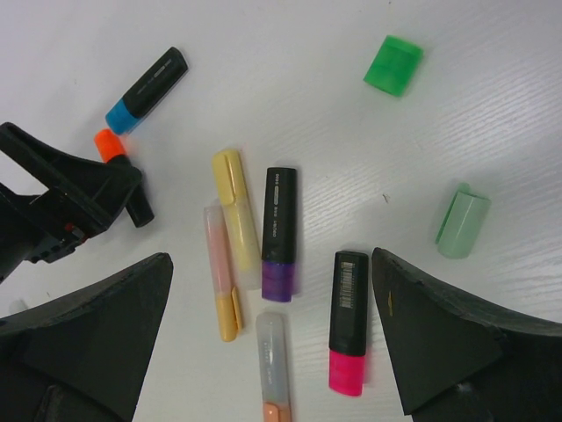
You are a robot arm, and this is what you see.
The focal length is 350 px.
Input: Give your best guess for how wide the yellow cap at (226, 164) is. No need to be exact.
Output: 2 cm
Input: Quick question, how long is the yellow cap at (226, 164)?
[A] 4 cm
[B] 3 cm
Output: [A]
Input: The green cap at (397, 61) or the yellow cap at (226, 164): which one is farther away from the camera?
[A] the green cap
[B] the yellow cap
Output: [B]
